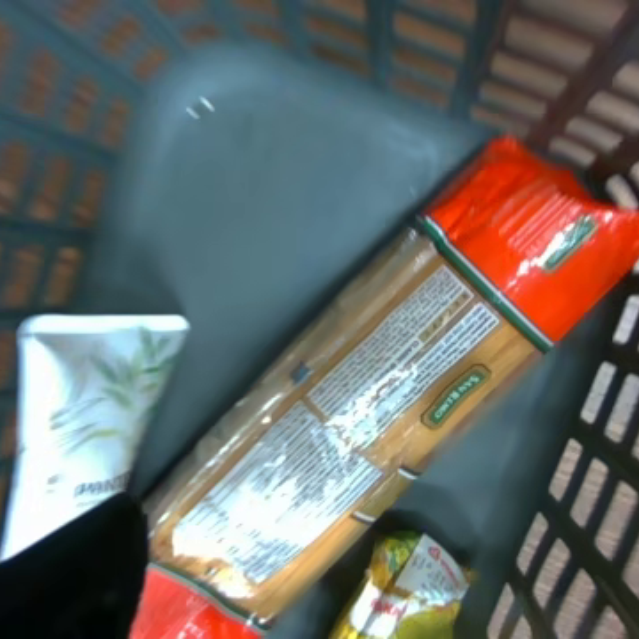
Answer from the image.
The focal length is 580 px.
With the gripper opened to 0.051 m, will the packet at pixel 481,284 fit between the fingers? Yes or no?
no
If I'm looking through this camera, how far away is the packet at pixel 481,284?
0.217 m
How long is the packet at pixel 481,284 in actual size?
0.226 m
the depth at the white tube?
0.228 m
